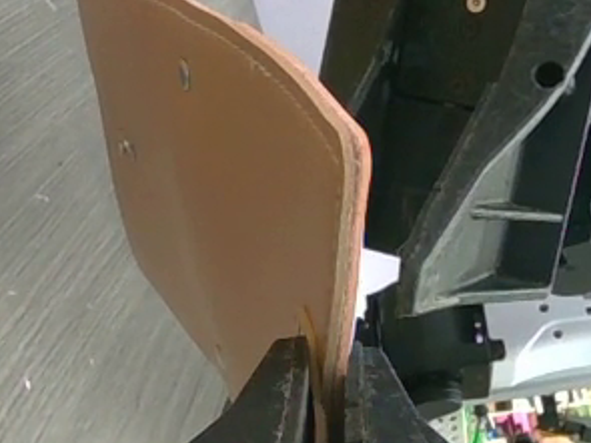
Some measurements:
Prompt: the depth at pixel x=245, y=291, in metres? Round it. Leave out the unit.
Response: 0.17

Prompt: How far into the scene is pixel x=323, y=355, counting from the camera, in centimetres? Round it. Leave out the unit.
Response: 14

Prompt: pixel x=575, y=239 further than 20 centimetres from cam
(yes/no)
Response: yes

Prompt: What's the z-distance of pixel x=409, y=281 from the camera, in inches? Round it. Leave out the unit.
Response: 8

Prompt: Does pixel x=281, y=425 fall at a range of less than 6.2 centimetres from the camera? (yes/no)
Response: no

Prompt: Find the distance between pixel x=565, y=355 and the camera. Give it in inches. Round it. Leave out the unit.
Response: 21

